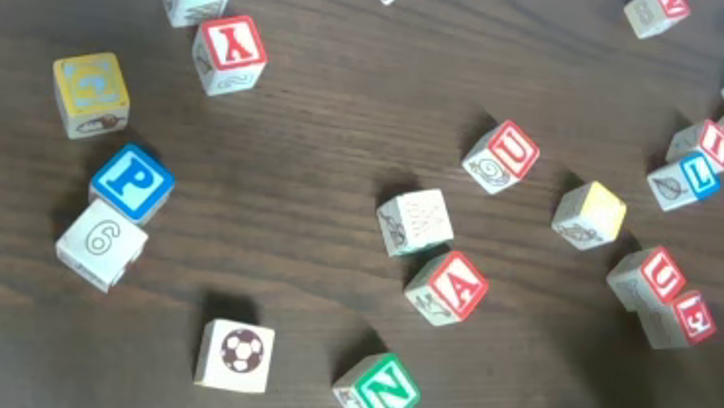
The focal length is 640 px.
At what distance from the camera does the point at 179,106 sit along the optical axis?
1.169 feet

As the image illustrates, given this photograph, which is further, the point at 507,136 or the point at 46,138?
the point at 507,136

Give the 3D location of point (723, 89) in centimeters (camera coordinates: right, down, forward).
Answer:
(30.6, -9.7, 55.8)

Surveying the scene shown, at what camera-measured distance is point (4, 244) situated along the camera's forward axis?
29.9cm

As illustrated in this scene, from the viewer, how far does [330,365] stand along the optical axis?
34.7 cm

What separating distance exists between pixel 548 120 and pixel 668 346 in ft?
0.573

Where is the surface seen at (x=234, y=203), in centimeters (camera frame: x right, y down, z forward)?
(-7.1, 0.0, 35.2)

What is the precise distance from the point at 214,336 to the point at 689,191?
0.353 metres

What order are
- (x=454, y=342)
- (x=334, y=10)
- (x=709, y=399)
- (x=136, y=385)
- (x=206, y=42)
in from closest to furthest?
(x=136, y=385) → (x=206, y=42) → (x=454, y=342) → (x=334, y=10) → (x=709, y=399)

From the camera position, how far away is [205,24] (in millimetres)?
344

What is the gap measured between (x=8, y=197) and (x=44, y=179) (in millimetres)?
19

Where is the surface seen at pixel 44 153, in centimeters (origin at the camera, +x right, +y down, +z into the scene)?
(-16.3, -2.6, 31.9)

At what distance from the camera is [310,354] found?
0.344 metres

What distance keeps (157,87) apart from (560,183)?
0.276 metres

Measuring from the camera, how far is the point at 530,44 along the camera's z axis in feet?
1.582

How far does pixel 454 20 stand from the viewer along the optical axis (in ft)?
1.504

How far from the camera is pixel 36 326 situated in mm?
294

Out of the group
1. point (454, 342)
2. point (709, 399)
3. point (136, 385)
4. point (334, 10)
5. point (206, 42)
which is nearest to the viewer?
point (136, 385)

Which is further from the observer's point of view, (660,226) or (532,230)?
(660,226)

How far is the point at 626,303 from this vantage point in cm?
44.1

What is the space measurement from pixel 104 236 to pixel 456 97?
25.1 centimetres

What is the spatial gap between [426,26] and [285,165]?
153 mm

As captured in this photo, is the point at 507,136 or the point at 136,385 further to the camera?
the point at 507,136
